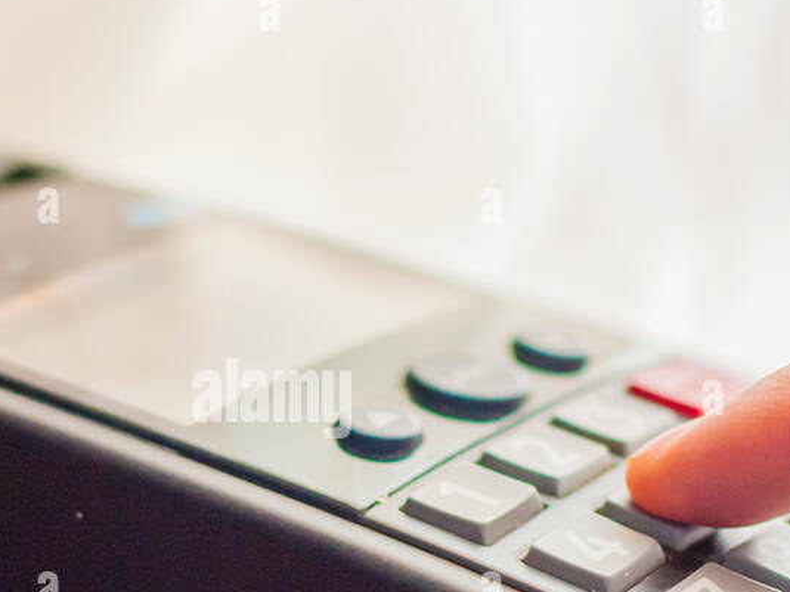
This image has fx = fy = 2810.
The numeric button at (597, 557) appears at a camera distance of 29cm.
